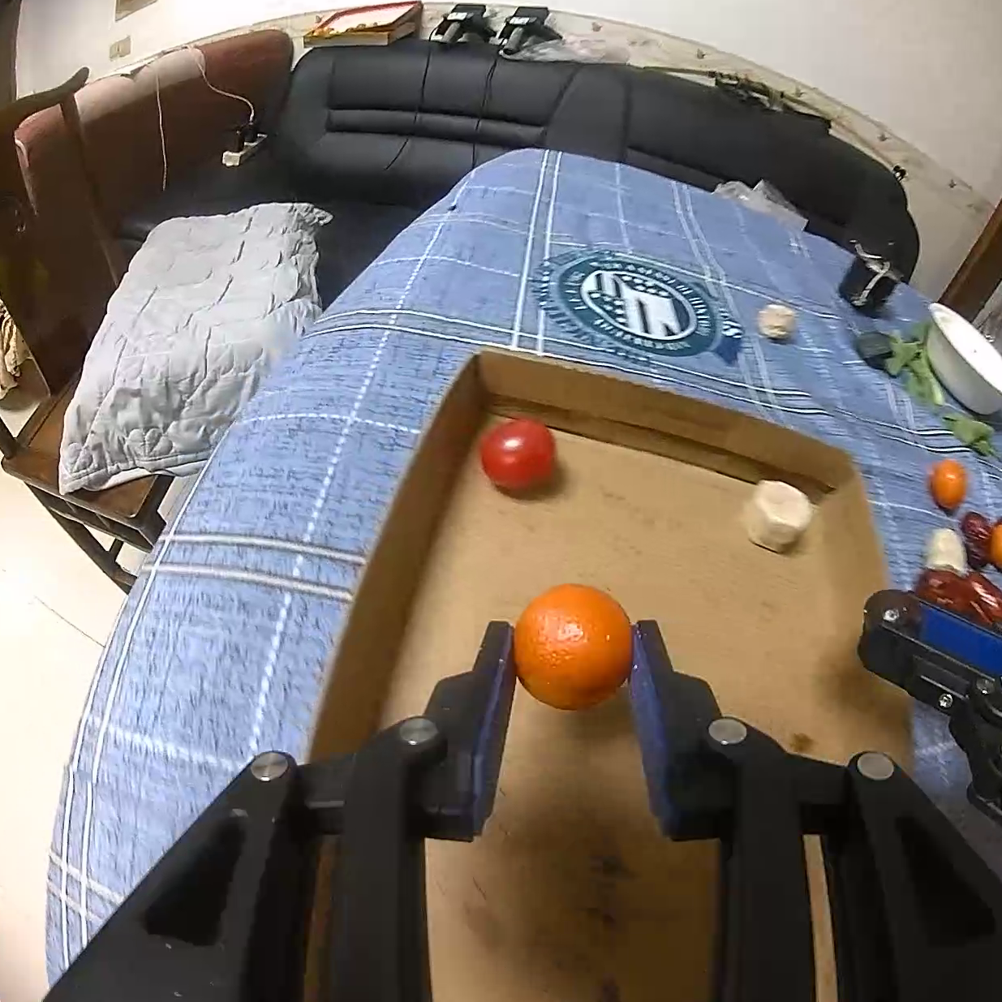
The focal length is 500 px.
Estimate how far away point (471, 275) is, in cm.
29.7
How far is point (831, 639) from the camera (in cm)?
20.5
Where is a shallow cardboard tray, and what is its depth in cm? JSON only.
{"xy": [569, 900], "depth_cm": 12.4}
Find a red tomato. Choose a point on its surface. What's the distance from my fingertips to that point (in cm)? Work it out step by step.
Where the fingertips would meet: pixel (567, 636), depth ≈ 13.1 cm
Red tomato: pixel (516, 447), depth ≈ 19.4 cm
Forward = object depth − fingertip depth = 19.4 − 13.1 = 6.3 cm
Right of the fingertips ≈ -2.0 cm
Down from the fingertips ≈ -5.8 cm
Total distance = √(forward² + right² + down²) = √(6.3² + (-2.0)² + (-5.8)²) = 8.8 cm
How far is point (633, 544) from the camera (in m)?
0.210
